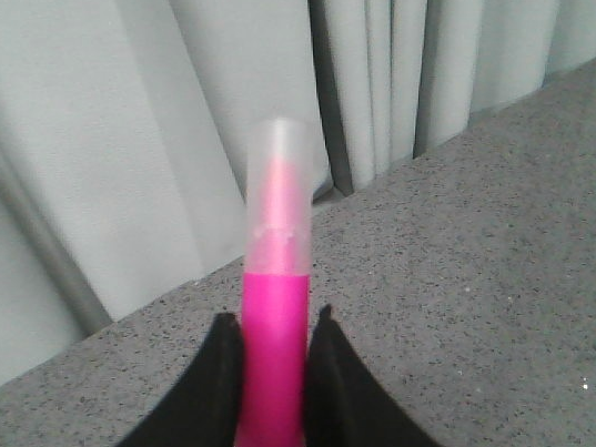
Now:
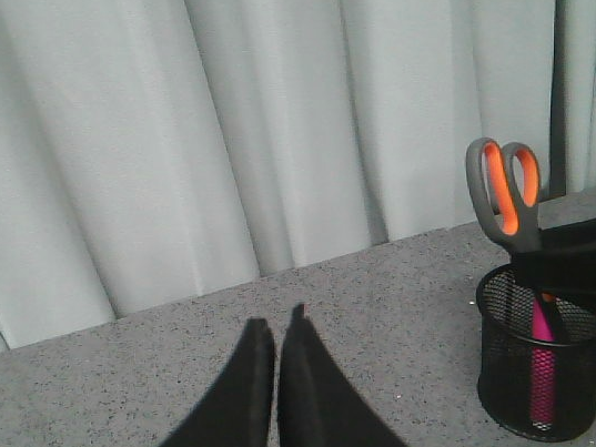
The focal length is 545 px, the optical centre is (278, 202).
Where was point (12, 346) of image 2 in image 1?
out of view
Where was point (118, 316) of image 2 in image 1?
out of view
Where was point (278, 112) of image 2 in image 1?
out of view
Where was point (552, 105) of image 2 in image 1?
[317, 71]
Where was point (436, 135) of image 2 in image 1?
[136, 153]
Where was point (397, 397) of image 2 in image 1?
out of view
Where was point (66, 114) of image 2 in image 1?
out of view
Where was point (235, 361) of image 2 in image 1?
on the gripper
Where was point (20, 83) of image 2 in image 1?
out of view
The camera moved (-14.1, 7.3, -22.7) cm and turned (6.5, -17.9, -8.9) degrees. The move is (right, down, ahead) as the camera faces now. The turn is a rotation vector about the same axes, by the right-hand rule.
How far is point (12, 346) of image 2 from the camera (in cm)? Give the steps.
Same point in image 1: out of view, so can't triangulate
Depth ≈ 55.4 cm
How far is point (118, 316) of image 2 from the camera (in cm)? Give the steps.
Same point in image 1: out of view, so can't triangulate
Depth ≈ 60.5 cm
